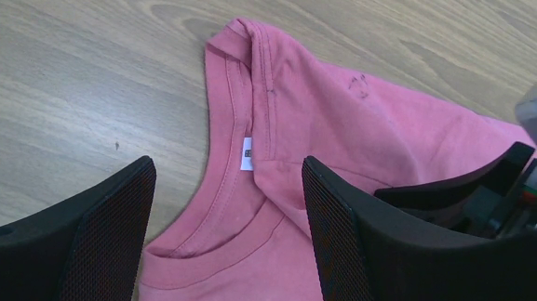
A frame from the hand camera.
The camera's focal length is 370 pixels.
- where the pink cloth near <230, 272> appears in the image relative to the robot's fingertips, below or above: below
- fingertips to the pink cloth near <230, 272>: 14.8 centimeters
